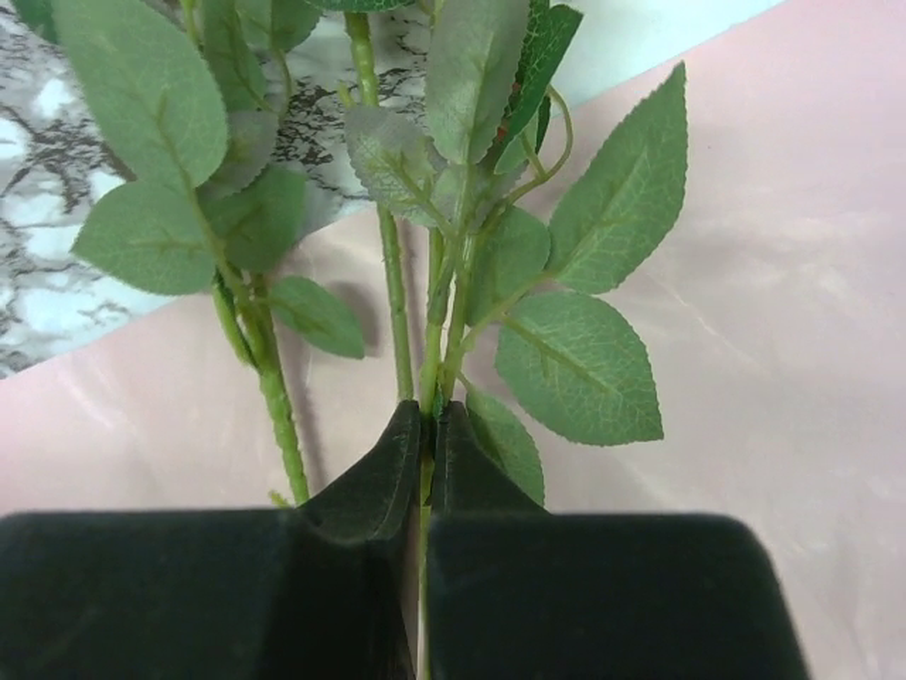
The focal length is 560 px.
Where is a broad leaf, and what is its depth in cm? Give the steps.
Location: (571, 360)
Edge pixels: (564, 292), (585, 442)
Apparent span = √((585 - 564)² + (442 - 292)²) = 151 px
True span ≈ 3.5 cm
Depth = focal length · true span / apparent span = 560 · 3.5 / 151 = 13.0 cm
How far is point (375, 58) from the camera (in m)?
0.17
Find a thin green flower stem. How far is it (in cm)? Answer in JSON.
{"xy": [357, 21], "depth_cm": 15.9}
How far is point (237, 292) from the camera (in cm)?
15.2
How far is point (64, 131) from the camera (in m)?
0.19
